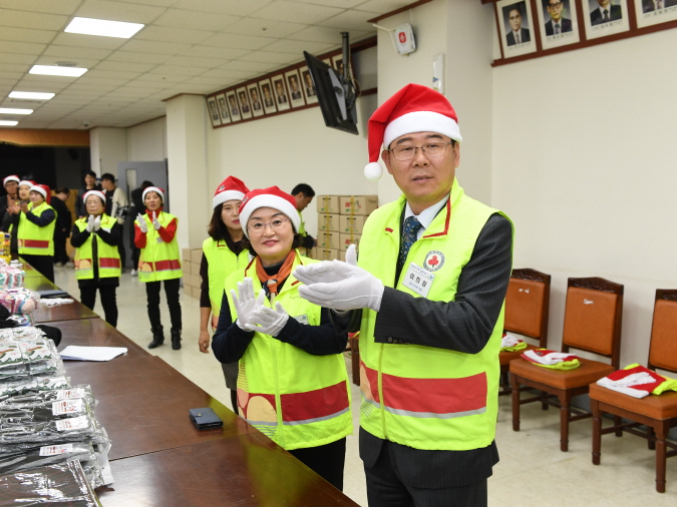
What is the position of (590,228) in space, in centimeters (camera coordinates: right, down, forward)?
(164, -16, 402)

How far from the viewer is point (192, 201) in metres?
9.41

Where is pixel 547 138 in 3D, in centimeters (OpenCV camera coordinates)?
(145, -80, 430)

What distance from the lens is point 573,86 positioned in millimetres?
4094

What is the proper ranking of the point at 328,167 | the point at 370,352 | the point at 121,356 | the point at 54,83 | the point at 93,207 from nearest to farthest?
the point at 370,352
the point at 121,356
the point at 93,207
the point at 328,167
the point at 54,83

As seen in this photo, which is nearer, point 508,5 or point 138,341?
point 508,5

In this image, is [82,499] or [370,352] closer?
[82,499]

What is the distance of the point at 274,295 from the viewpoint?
1.98m

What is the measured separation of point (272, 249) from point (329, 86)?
3.77 m

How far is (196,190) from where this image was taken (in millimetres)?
9438

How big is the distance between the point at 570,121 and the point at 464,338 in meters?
3.26

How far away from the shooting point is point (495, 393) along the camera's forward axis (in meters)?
1.48

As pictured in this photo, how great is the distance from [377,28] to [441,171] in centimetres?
431

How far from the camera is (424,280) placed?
141 cm

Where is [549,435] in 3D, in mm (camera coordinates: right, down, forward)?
(1247, 1078, 3661)

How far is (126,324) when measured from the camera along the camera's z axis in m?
6.94

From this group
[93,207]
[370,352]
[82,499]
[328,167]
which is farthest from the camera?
[328,167]

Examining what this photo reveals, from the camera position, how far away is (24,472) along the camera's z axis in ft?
3.61

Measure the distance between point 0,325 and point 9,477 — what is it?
1.19 meters

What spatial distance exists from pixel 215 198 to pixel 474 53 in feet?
8.11

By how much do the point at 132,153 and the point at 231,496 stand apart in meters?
13.3

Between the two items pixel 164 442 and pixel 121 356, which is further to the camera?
pixel 121 356

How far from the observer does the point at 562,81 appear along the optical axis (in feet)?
13.7
